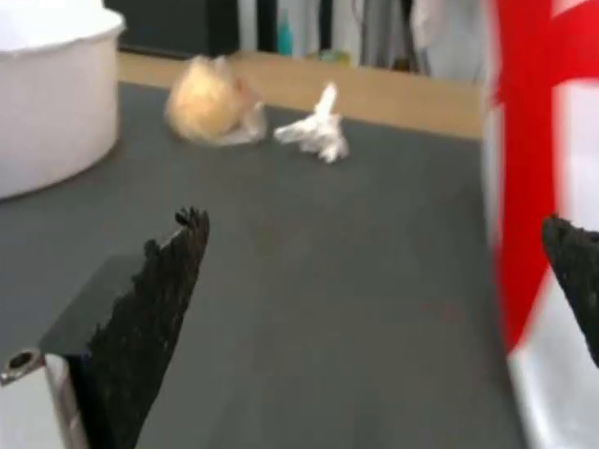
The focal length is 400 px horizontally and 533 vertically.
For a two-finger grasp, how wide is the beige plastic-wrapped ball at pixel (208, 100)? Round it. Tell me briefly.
I'd put it at 8 centimeters.
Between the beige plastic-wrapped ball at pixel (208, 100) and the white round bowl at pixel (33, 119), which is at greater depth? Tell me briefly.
My answer is the beige plastic-wrapped ball.
